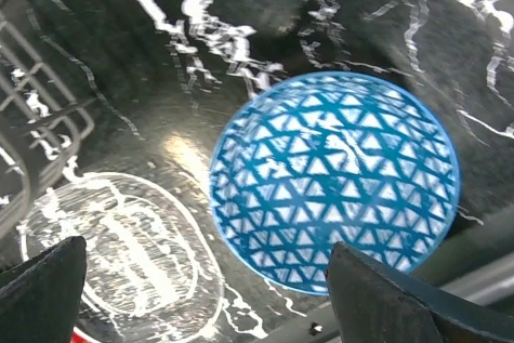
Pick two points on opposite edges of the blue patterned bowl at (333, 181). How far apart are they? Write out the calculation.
Physical size ≈ 11.9 cm
Edge pixels: (212, 215), (453, 145)
Size in pixels = √((453 − 212)² + (215 − 145)²) = 251 px
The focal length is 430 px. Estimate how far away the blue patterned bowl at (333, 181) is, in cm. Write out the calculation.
Depth = focal length × physical size ÷ size in pixels = 430 × 11.9 ÷ 251 = 20.4 cm
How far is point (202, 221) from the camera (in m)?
0.295
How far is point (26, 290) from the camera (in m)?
0.103
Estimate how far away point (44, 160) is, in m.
0.305
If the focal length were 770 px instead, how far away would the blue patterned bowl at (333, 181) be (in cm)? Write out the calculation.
Depth = focal length × physical size ÷ size in pixels = 770 × 11.9 ÷ 251 = 36.5 cm
